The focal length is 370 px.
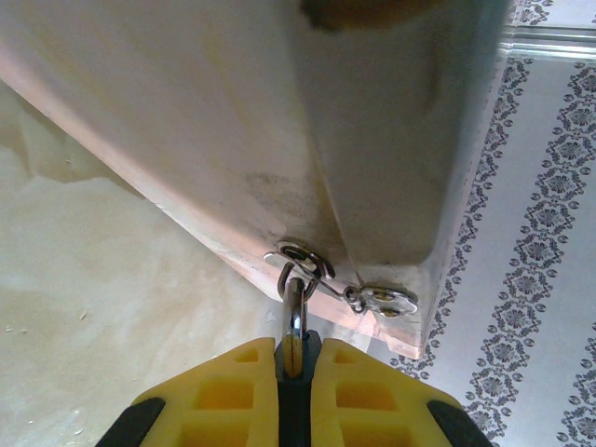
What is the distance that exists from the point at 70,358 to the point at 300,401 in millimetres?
80

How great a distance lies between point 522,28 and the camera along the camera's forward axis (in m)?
0.638

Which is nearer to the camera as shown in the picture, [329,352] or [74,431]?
[329,352]

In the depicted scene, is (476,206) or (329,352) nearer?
(329,352)

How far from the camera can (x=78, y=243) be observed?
10.2 centimetres

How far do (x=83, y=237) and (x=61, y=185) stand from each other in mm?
16

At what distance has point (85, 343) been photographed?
11.4cm

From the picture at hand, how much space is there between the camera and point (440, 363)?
641 millimetres

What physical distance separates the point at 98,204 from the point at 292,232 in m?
0.065

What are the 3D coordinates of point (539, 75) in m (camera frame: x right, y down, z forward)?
(0.443, -0.269, 0.647)

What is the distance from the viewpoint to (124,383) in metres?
0.134

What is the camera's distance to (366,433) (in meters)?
0.059

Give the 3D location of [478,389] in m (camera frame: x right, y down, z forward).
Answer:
(0.315, 0.275, 0.612)

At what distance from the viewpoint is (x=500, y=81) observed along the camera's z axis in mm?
671

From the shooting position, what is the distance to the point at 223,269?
6.69 inches

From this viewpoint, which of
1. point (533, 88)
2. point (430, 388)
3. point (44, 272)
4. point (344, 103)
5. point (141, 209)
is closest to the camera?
point (344, 103)

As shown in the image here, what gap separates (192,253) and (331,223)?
0.099m

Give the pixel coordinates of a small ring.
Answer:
(283, 279)
